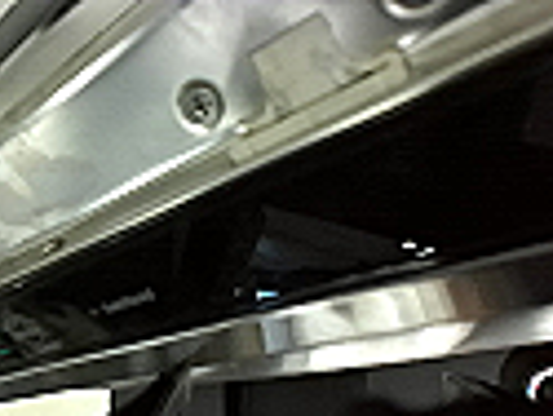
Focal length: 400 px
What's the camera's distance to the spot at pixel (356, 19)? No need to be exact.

Roughly 9 cm

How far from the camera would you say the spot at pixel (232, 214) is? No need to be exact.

Roughly 13 cm

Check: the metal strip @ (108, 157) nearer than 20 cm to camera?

Yes

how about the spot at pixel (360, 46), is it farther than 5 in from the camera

No

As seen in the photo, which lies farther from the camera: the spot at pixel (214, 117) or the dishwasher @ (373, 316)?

The dishwasher @ (373, 316)

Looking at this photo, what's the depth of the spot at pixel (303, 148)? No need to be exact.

Roughly 11 cm

